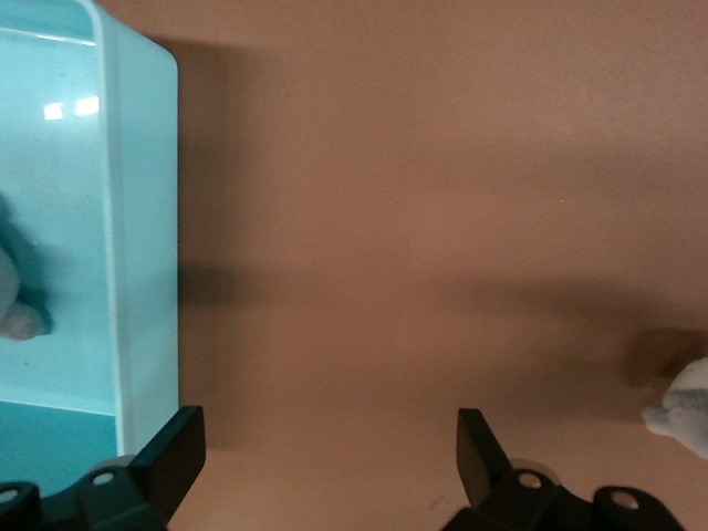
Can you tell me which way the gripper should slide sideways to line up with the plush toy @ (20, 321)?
left

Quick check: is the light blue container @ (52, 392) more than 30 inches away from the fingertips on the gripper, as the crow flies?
no

